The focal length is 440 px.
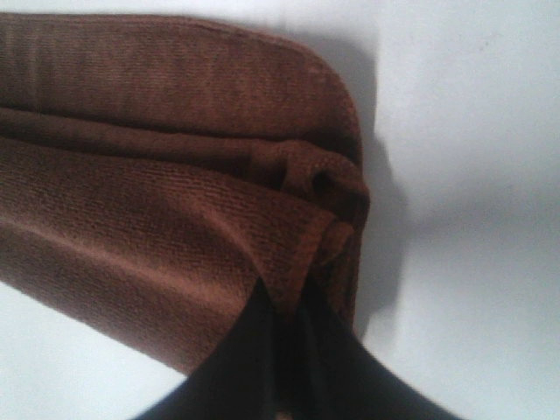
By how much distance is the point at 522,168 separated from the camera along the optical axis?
0.392 ft

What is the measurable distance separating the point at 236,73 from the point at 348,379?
10.7 cm

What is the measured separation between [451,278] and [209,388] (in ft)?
0.307

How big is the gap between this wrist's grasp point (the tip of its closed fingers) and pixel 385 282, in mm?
46

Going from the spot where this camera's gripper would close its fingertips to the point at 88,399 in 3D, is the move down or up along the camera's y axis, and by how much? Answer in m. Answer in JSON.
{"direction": "down", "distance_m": 0.086}

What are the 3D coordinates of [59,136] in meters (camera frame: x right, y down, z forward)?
(-0.090, -0.024, 0.181)

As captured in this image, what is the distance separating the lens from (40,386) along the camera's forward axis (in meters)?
0.277

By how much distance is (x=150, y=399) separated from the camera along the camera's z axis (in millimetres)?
228

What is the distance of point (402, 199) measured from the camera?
139mm

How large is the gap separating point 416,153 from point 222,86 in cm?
6.8

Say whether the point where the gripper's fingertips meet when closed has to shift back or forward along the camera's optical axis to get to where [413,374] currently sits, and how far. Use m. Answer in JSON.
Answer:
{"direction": "forward", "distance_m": 0.031}

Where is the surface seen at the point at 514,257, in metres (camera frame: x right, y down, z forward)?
(0.067, 0.018, 0.126)

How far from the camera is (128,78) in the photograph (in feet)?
0.547

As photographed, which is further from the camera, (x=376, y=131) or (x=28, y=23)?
(x=28, y=23)

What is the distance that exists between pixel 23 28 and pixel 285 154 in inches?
5.39

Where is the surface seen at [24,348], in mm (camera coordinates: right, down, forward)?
(-159, 96, 275)

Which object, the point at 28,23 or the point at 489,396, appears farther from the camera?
the point at 28,23

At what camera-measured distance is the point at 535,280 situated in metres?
0.125

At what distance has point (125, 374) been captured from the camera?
23.1 cm

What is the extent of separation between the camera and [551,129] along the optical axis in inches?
4.47

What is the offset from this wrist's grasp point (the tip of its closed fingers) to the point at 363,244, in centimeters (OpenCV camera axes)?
(2.8, -1.4, 2.9)

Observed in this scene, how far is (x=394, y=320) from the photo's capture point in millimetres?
150

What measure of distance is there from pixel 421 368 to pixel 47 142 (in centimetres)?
16.8

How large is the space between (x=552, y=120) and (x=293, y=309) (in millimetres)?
81
